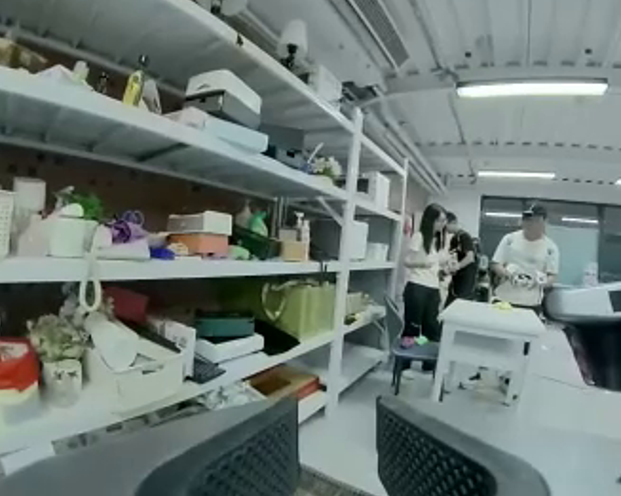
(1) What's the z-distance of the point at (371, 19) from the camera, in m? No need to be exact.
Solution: About 1.49 metres
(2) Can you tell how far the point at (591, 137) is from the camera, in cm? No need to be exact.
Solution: About 252 centimetres
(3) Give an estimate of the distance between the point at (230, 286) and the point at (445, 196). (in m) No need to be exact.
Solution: About 4.86 metres
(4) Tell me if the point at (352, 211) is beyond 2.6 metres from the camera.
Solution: Nope
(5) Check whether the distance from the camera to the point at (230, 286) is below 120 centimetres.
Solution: Nope
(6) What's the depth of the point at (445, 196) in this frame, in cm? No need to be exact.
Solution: About 520 centimetres
